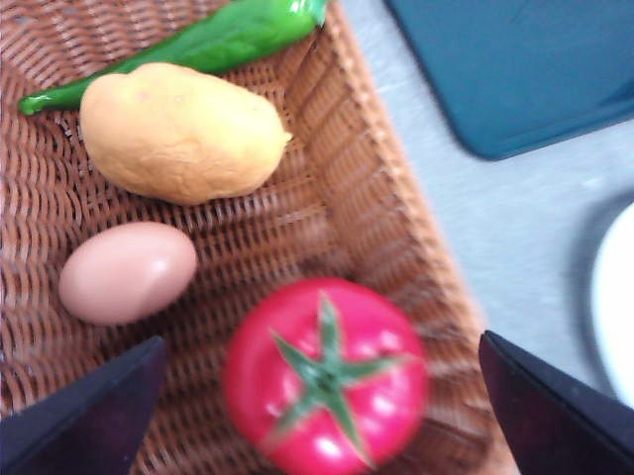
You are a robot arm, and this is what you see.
- If you stretched a string from the egg at (128,272) straight to the red tomato at (326,378), how long would it be? [millimeters] Answer in a sentence.
- Taking depth into account, the egg at (128,272) and the red tomato at (326,378) are 101 millimetres apart.
- Hey, how wide's the egg at (128,272)? [millimeters] Answer in a sentence.
- A grasp on the egg at (128,272) requires a jaw opening of about 43 millimetres.
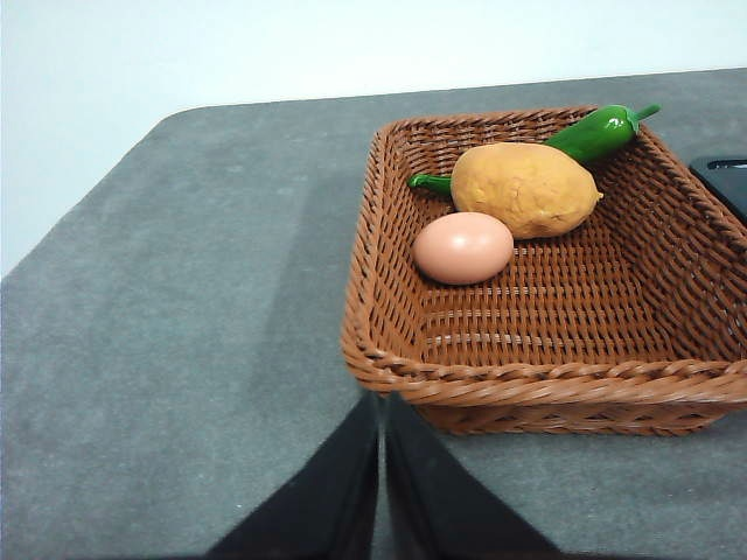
- If you stretched a string from the wicker basket at (549,391) straight to the pale egg at (462,247), how long would it be? [millimeters] Answer in a sentence.
- Taking depth into account, the wicker basket at (549,391) and the pale egg at (462,247) are 128 millimetres apart.
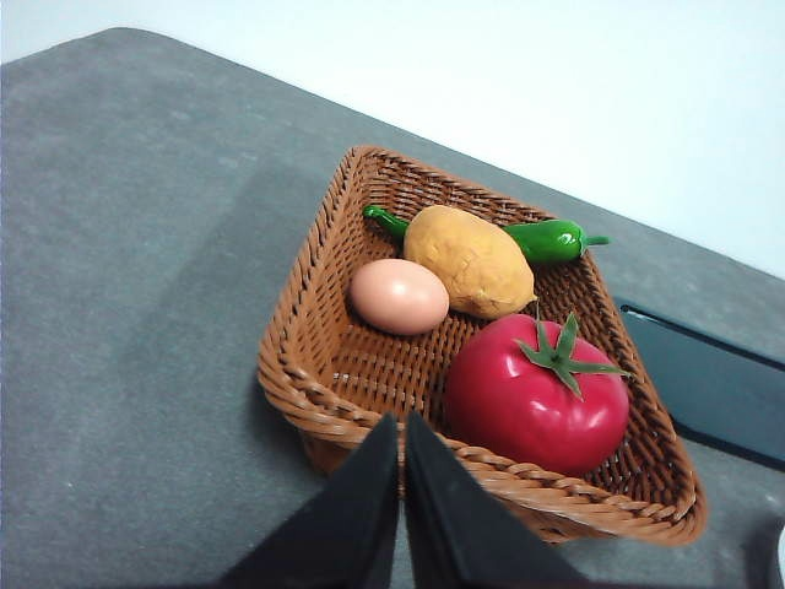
- If you stretched a string from the orange-yellow lumpy fruit at (472,260) straight to the green pepper at (548,239), how long would it be? [millimeters] Answer in a sentence.
- Taking depth into account, the orange-yellow lumpy fruit at (472,260) and the green pepper at (548,239) are 86 millimetres apart.
